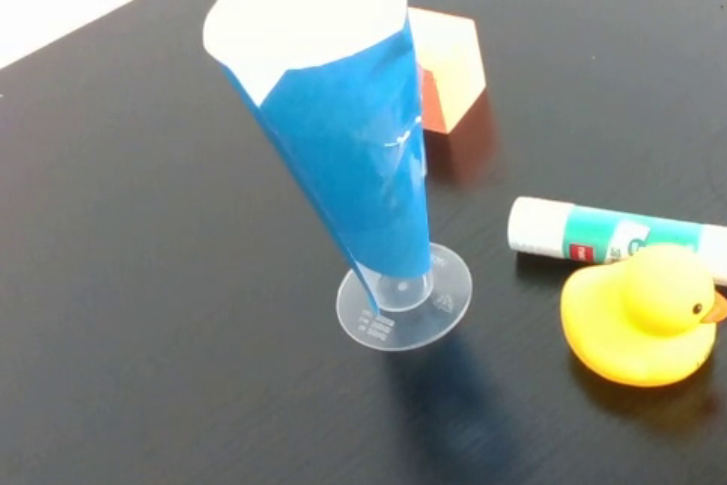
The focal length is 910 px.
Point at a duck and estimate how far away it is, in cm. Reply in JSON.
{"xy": [640, 314], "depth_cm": 28.7}
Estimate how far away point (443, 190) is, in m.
0.387
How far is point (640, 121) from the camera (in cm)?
39.6
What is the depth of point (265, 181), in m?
0.411
